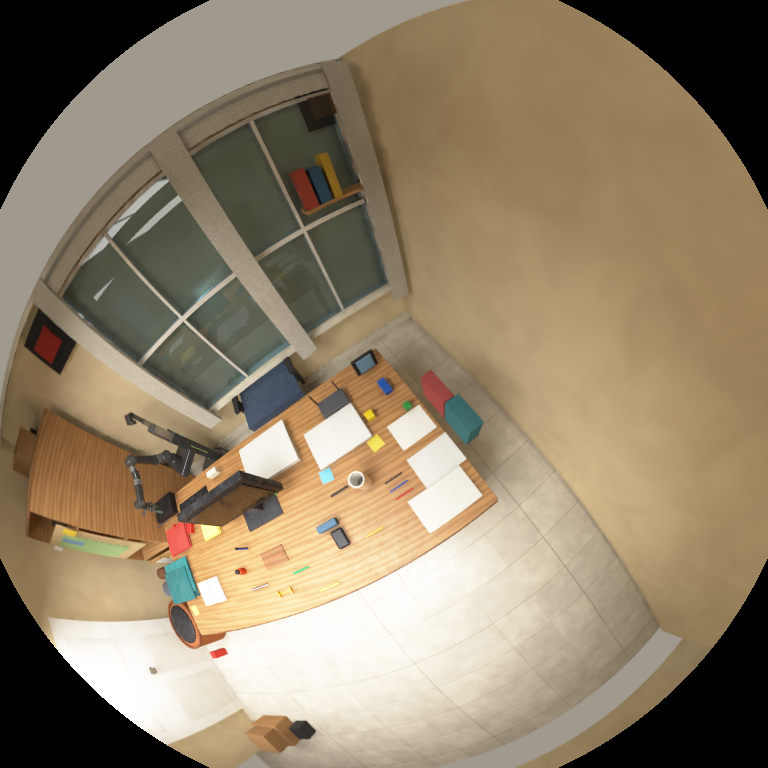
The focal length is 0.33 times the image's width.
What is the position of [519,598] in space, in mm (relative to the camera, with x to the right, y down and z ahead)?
(1156, 1830, 1395)

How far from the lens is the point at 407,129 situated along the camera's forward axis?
0.94m

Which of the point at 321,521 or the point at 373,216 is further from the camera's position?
the point at 373,216

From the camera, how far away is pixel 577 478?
1.57 m

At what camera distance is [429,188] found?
1.23 metres

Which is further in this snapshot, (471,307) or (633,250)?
(471,307)

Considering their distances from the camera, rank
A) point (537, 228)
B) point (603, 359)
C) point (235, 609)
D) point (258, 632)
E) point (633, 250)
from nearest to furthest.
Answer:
point (633, 250)
point (537, 228)
point (603, 359)
point (235, 609)
point (258, 632)

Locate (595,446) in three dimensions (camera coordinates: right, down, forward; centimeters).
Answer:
(138.5, 40.9, 122.4)

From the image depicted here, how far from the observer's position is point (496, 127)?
582 millimetres

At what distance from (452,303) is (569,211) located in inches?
53.07

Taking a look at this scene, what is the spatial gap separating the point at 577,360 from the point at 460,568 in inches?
71.75

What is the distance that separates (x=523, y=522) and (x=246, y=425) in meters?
3.13

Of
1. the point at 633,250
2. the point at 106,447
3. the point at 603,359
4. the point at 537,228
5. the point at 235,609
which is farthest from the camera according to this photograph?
the point at 106,447

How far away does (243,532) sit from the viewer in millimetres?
1480

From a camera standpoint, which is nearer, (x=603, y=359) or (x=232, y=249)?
(x=603, y=359)

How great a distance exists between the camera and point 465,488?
1.35 metres

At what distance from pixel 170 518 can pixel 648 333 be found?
3504 mm

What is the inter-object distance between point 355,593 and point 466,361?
245.7 centimetres

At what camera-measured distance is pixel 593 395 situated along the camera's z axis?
1.08m

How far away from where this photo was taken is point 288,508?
4.985 ft

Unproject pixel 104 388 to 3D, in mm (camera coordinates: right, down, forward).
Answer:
(-2545, 41, 1296)

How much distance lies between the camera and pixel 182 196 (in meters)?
0.81

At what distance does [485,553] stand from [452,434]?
114.1 centimetres
